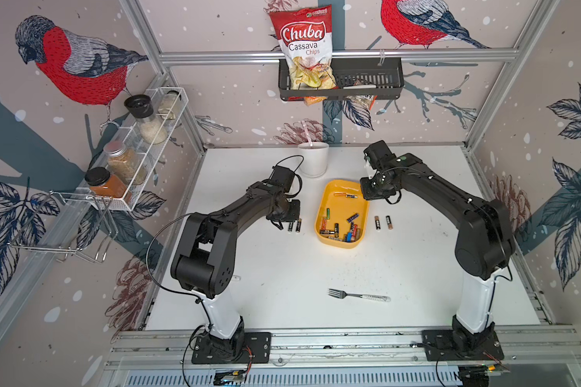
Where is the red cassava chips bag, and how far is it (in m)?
(309, 54), 0.860 m
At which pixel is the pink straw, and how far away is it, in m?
(308, 136), 1.100 m
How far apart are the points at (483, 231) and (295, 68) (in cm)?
69.2
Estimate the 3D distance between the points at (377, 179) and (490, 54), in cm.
62.3
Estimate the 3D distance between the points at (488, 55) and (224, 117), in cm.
101.2
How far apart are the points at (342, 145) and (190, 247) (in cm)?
88.3
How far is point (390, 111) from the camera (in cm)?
118.3
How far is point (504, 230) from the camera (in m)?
0.520
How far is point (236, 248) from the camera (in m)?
0.516
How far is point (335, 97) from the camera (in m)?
0.920
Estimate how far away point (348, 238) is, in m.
0.942
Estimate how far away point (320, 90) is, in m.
0.888
